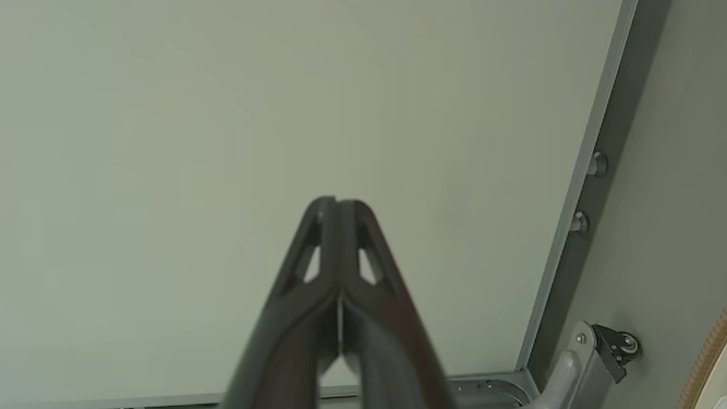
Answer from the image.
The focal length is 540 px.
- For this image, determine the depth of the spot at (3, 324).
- 71.5 centimetres
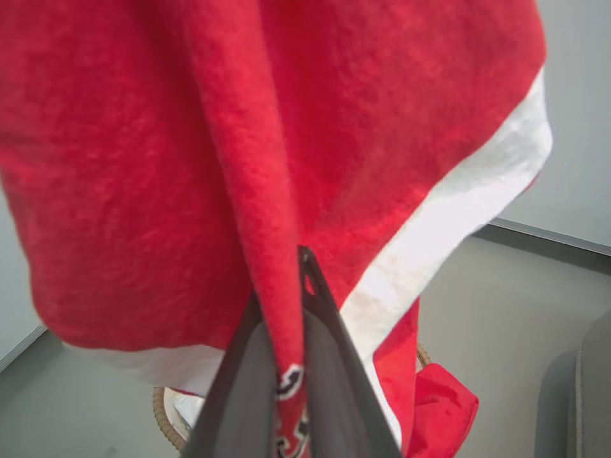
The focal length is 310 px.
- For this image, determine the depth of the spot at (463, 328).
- 54.0 centimetres
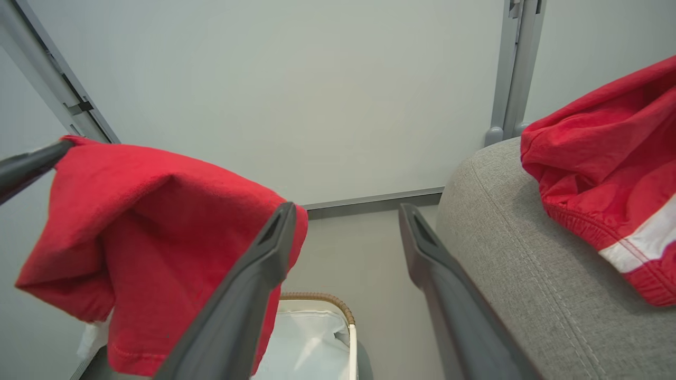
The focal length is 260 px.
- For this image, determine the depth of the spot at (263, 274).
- 7.9 centimetres
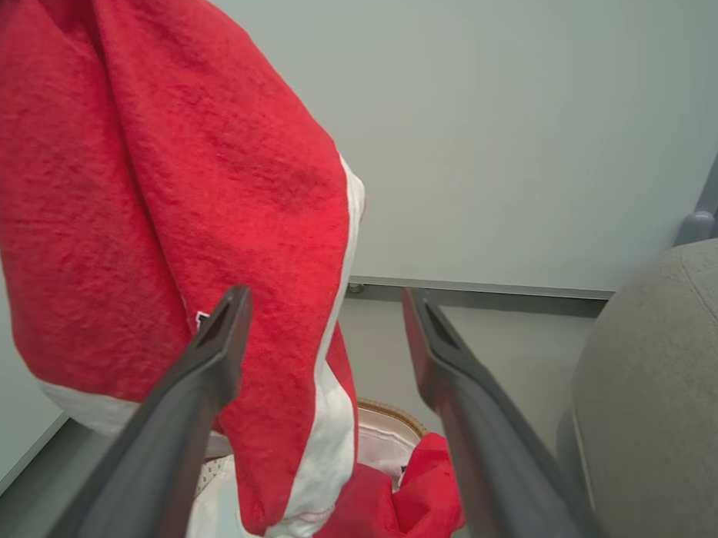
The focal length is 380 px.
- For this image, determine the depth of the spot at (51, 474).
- 54.4 centimetres
